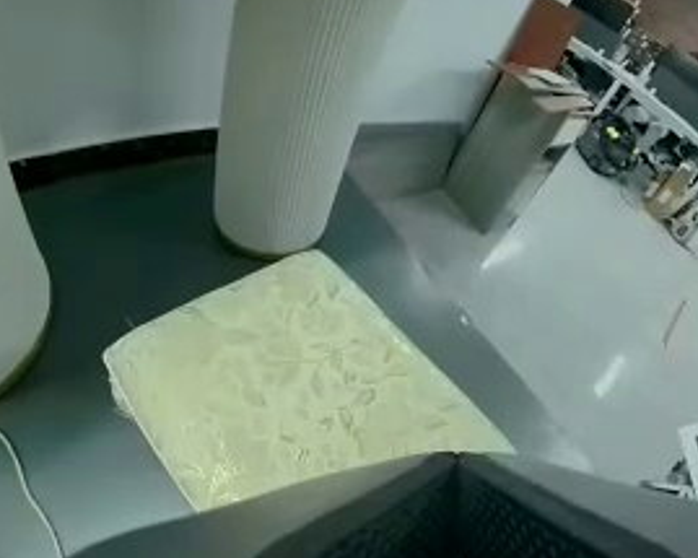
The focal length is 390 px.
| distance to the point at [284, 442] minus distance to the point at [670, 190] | -204 centimeters. |
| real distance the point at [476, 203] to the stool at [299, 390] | 155 centimeters. |
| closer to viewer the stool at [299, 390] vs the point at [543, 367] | The stool at [299, 390]. |
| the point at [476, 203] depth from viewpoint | 170 centimeters. |
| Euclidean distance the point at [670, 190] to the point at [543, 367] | 231 centimeters. |
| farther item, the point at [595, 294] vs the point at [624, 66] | The point at [624, 66]. |
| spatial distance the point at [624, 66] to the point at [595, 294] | 242 centimeters. |
